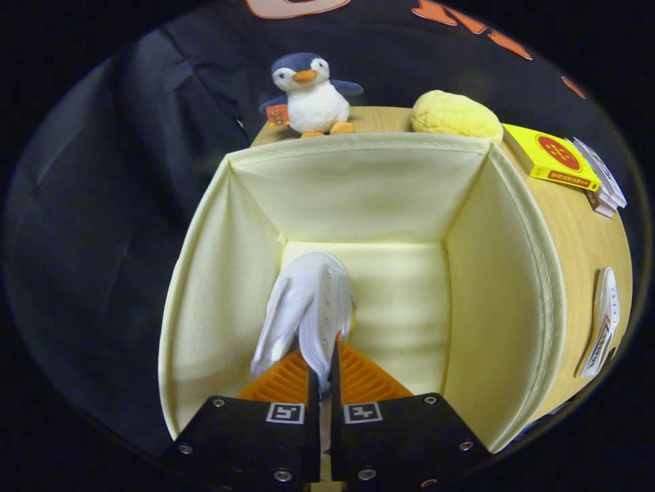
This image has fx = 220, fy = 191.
(1) Depth estimate for the plush penguin at (x=310, y=96), please.
Options: 6.9 cm | 29.3 cm | 14.2 cm | 3.3 cm
Solution: 29.3 cm
(2) Which has more distance from the camera: the pale yellow storage box at (x=514, y=273) or the surface at (x=357, y=339)?
Options: the pale yellow storage box at (x=514, y=273) | the surface at (x=357, y=339)
Solution: the surface at (x=357, y=339)
(3) which is nearer, the yellow soft toy at (x=454, y=115) or the surface at (x=147, y=292)
Options: the surface at (x=147, y=292) | the yellow soft toy at (x=454, y=115)
Solution: the yellow soft toy at (x=454, y=115)
(4) Is it more than 80 cm from the camera to the surface at (x=151, y=331)?
Options: Yes | No
Solution: No
(5) What's the camera depth reading for the surface at (x=237, y=144)?
Options: 37.2 cm | 68.0 cm | 11.1 cm | 20.4 cm
Solution: 68.0 cm
(6) I'd like to know which is nearer the camera: the surface at (x=450, y=178) or the surface at (x=149, y=330).
Options: the surface at (x=450, y=178) | the surface at (x=149, y=330)
Solution: the surface at (x=450, y=178)
(7) Check whether the distance from the camera to the surface at (x=215, y=359) exceeds 20 cm.
Options: Yes | No
Solution: No
